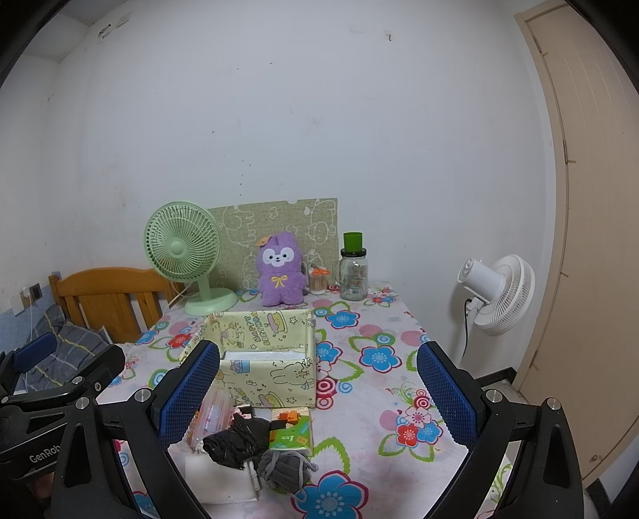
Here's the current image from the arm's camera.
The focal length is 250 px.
Viewed from the camera, which direction does the purple plush toy move if it trades places with the green desk fan: left or right?
left
Say the green desk fan is blown leftward. Does it drift toward the edge or the middle of the image?
the edge
